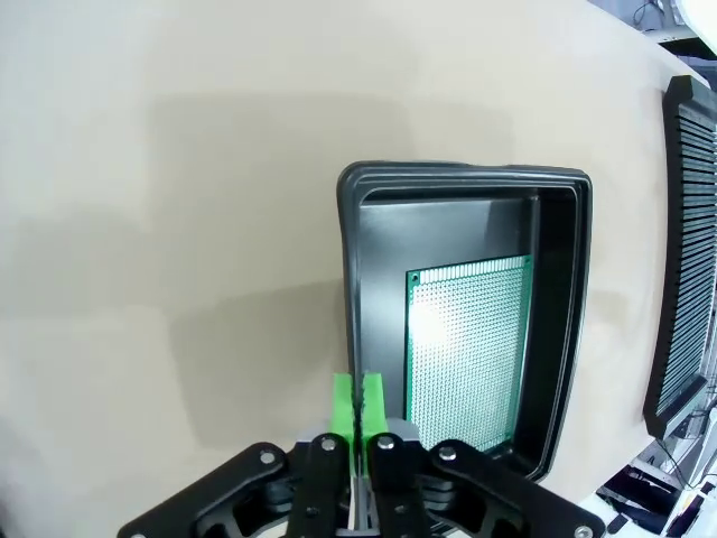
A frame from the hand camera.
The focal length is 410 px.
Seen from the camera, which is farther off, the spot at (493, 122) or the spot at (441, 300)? the spot at (493, 122)
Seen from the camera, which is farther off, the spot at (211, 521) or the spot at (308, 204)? the spot at (308, 204)
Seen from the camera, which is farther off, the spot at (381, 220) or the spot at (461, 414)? the spot at (461, 414)
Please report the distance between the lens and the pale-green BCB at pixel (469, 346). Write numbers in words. eighteen centimetres
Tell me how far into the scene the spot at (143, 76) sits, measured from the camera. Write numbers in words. seventeen centimetres
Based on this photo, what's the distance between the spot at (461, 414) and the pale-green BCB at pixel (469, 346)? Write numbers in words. four centimetres
